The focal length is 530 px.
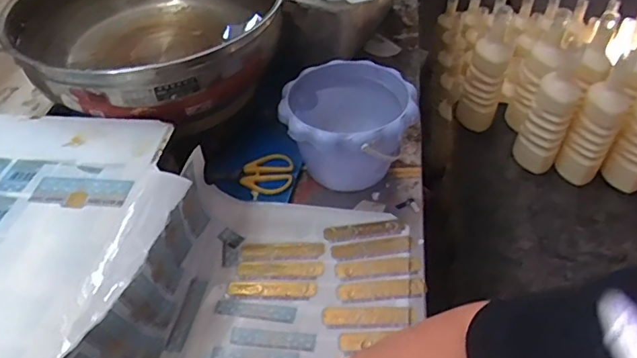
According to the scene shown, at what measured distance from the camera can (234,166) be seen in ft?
2.471

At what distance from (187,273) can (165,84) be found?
20.6 cm

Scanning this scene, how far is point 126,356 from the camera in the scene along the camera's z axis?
0.507m

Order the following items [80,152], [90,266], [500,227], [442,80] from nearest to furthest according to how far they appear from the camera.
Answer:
[90,266] → [80,152] → [500,227] → [442,80]

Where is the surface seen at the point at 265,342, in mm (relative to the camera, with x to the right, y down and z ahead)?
(-52, 161, 519)

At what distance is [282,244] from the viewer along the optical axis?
0.605 metres

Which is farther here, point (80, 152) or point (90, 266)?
point (80, 152)

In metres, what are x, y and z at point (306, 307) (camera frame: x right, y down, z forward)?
(-0.012, 0.133, 0.543)

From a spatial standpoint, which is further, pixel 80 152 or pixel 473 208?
pixel 473 208

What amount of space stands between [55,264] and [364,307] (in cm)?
29.3

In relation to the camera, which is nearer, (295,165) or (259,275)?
(259,275)

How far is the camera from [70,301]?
1.361 ft

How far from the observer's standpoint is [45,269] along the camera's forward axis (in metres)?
0.436

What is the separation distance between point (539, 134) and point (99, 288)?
2.747ft

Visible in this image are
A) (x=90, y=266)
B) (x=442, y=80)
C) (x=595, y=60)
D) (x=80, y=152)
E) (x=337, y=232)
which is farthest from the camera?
(x=442, y=80)

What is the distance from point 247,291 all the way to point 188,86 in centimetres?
22.5

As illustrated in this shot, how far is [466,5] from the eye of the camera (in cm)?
173.1

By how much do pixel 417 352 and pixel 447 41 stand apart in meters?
1.511

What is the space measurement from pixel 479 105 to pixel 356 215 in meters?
0.593

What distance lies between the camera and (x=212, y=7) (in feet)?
2.408

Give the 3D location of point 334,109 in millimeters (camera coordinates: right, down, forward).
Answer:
(20, -85, 646)

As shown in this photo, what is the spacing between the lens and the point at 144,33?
0.680 m

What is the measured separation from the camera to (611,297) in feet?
0.898
